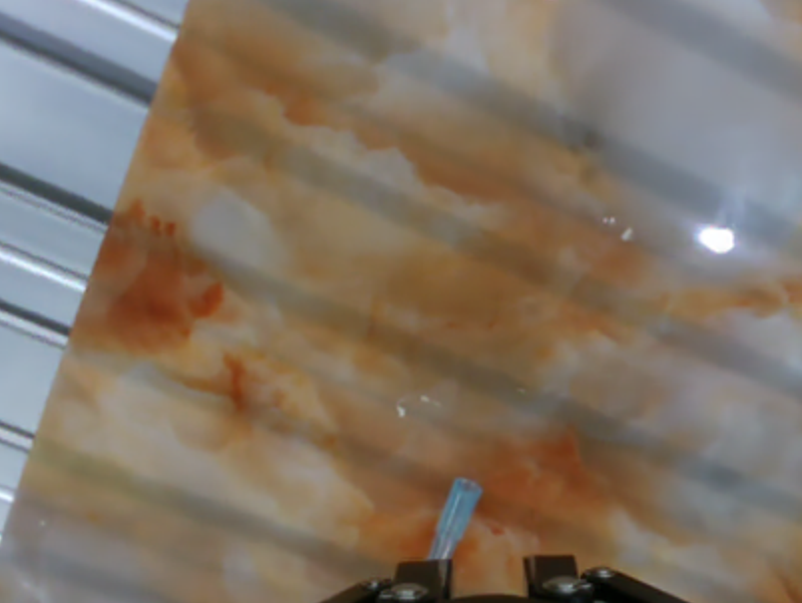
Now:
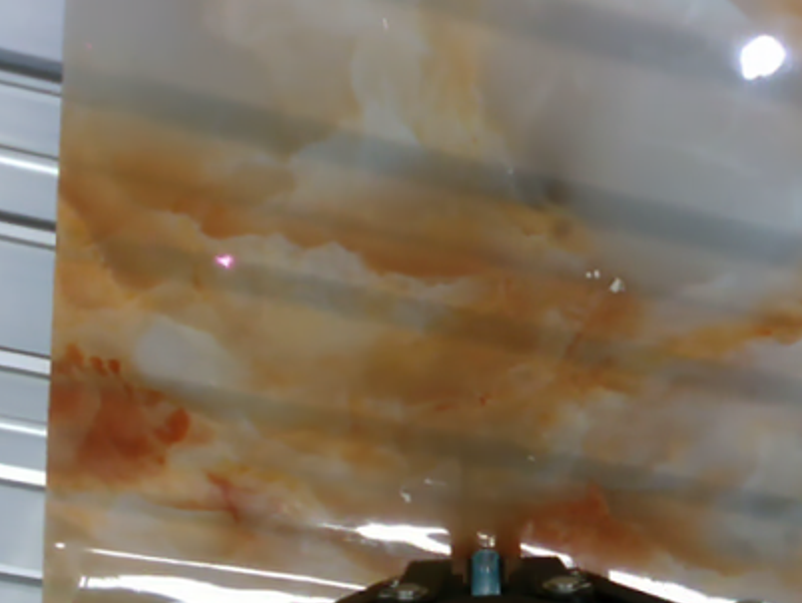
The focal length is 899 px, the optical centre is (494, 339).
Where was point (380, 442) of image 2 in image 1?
[390, 350]
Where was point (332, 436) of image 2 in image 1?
[348, 336]
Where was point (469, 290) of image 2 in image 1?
[502, 215]
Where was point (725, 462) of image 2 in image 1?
[691, 425]
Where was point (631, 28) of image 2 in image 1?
[678, 10]
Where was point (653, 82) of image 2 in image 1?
[688, 59]
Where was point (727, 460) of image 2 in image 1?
[693, 424]
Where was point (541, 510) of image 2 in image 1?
[520, 447]
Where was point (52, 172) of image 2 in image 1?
[168, 36]
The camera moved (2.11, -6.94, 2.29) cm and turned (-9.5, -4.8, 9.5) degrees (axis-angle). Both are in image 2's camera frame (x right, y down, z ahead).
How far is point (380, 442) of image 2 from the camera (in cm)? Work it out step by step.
In image 1: (390, 350)
Lens distortion: small
Without the rotation = (390, 350) rotated by (9.5, 4.8, -9.5) degrees = (456, 212)
Parallax in y = 212 - 442 = -230 px
Pixels from centre = 212 - 339 = -127 px
Depth = (focal length * move down - pixels from centre * move ahead) / parallax = (899 * (-6.94) - (-127) * 2.29) / (-230) = (-6239.06 - (-290.83)) / (-230) = -5948.23 / (-230) = 25.9 cm
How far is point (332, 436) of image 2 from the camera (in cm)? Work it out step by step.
In image 1: (348, 336)
Lens distortion: small
Without the rotation = (348, 336) rotated by (9.5, 4.8, -9.5) degrees = (412, 205)
Parallax in y = 205 - 436 = -231 px
Pixels from centre = 205 - 339 = -134 px
Depth = (focal length * move down - pixels from centre * move ahead) / parallax = (899 * (-6.94) - (-134) * 2.29) / (-231) = (-6239.06 - (-306.86)) / (-231) = -5932.2 / (-231) = 25.7 cm
